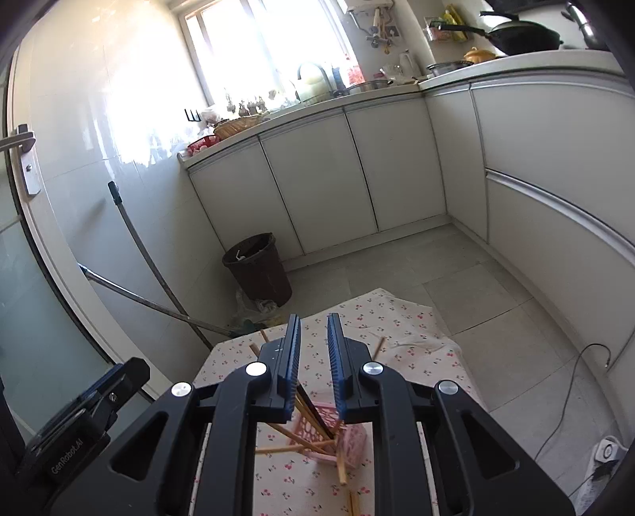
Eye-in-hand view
Question: Does the dark bin at (261, 274) measure less than 0.4 m in width?
Answer: yes

Question: Toward the dark bin at (261, 274) in the image: is the pink perforated holder at (353, 434) moved up or down?
Answer: up

Question: If the pink perforated holder at (353, 434) stays put, does the dark bin at (261, 274) need a nudge closer to the camera or farther from the camera to meet it?
Answer: closer

